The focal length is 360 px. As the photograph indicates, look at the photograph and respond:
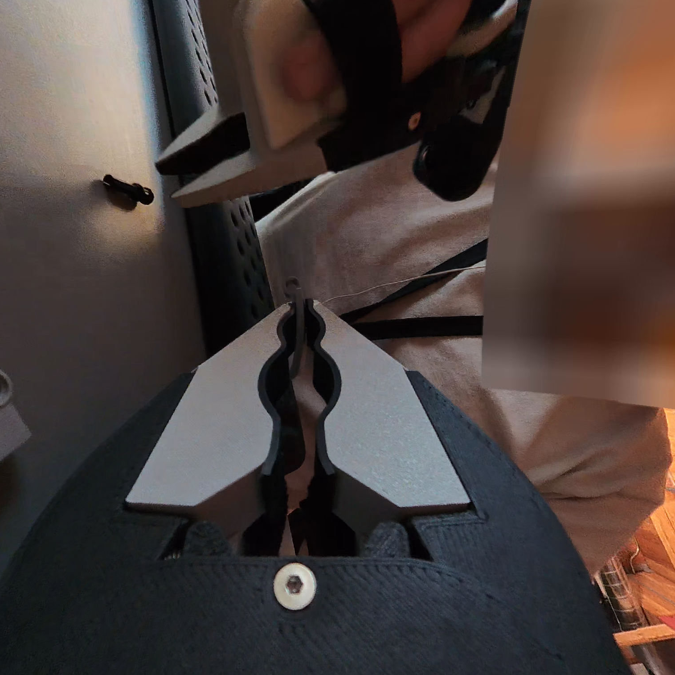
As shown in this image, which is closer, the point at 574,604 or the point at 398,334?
the point at 574,604

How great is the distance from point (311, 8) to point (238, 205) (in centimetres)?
15.4

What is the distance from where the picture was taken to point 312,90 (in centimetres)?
12.1

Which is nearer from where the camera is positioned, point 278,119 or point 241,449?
point 241,449

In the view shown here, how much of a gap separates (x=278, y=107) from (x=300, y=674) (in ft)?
0.486

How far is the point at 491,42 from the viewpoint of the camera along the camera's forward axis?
14.2 cm

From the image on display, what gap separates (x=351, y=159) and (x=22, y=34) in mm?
115

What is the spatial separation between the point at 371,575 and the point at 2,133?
0.437 feet

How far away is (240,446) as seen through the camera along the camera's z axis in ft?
0.243

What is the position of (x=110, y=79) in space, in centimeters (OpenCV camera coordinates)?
(-10.6, -12.0, 15.7)

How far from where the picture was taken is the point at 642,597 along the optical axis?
436.4cm

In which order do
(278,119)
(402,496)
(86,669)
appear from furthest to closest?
(278,119)
(402,496)
(86,669)

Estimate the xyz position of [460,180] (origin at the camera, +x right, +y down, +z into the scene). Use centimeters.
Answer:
(7.1, -9.2, 21.9)

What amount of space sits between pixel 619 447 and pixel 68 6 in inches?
15.75

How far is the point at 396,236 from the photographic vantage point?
0.300 m

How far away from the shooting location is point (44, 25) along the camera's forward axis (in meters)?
0.119

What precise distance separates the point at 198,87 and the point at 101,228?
0.177 metres

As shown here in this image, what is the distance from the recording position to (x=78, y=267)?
0.333ft

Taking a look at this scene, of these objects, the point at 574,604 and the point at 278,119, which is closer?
the point at 574,604

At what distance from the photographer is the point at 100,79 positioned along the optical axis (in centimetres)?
14.7

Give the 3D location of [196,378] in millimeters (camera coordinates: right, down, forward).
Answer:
(-37, 11, 91)

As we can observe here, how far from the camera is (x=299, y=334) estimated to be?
13.1 centimetres

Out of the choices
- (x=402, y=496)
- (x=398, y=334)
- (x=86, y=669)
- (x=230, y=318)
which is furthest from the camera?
(x=398, y=334)
